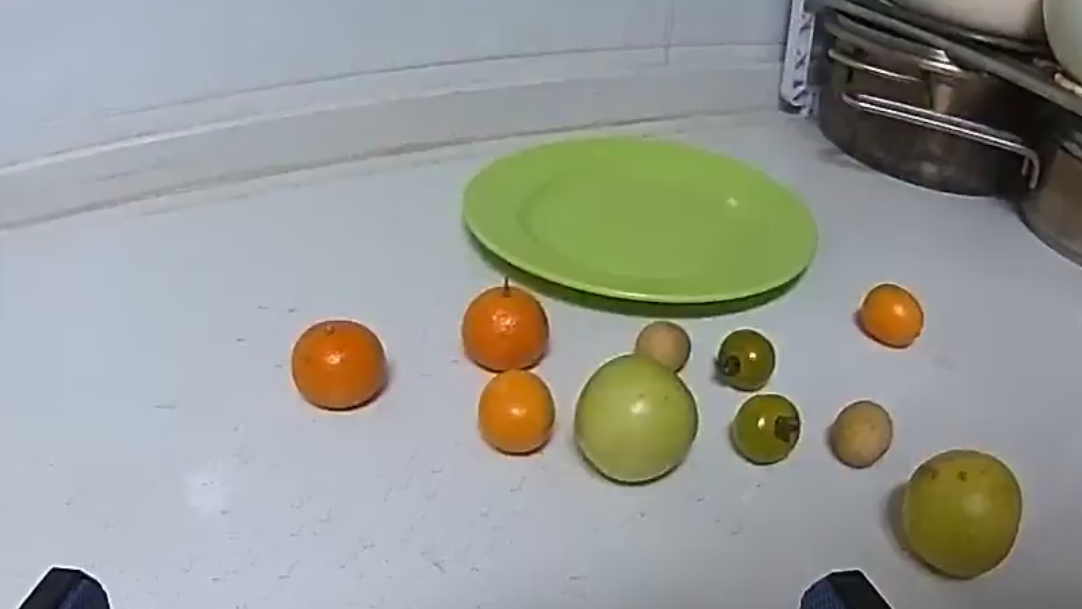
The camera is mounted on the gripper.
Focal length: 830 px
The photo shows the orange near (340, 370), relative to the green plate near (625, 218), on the left.
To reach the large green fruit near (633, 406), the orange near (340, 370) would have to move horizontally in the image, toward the right.
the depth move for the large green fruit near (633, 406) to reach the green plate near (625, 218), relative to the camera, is farther
